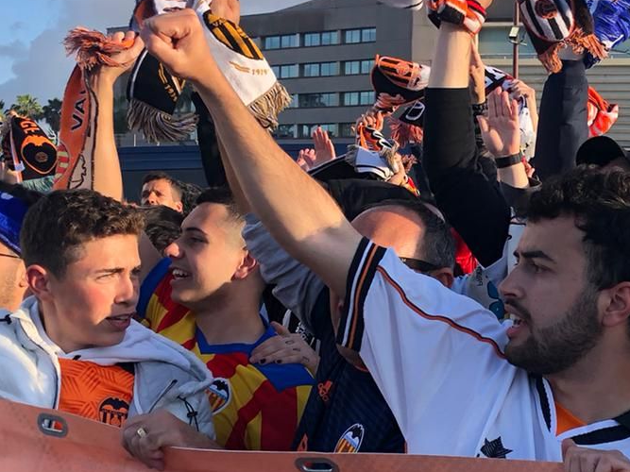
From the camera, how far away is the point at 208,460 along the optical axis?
98.0 inches

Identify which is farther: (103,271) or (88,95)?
(88,95)

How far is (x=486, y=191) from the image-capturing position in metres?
4.61

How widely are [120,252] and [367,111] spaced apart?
352 inches

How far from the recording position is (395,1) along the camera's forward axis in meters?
4.60

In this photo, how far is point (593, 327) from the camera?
2620mm

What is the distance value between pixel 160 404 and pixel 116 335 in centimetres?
25

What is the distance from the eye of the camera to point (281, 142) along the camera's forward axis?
14670 mm

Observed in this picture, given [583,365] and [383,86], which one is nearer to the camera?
[583,365]

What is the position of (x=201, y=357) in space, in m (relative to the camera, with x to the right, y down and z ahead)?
(-0.35, 0.37, 3.91)

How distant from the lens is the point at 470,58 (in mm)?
4317

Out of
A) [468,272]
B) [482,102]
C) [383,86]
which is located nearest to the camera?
[468,272]

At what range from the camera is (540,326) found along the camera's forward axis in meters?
2.62

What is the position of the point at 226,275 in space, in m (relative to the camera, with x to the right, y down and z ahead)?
(-0.28, 0.12, 3.98)

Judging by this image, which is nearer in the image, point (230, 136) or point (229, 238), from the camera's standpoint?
point (230, 136)

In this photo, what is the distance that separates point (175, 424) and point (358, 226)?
907mm

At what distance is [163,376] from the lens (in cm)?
330

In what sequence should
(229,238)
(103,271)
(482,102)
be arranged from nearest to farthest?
1. (103,271)
2. (229,238)
3. (482,102)

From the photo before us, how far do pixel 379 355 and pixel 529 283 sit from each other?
0.37 metres

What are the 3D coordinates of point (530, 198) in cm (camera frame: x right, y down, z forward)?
(50, -9, 285)

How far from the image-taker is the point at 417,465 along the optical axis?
2.21 m

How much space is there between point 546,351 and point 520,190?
2673mm

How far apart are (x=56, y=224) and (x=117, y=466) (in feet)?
3.08
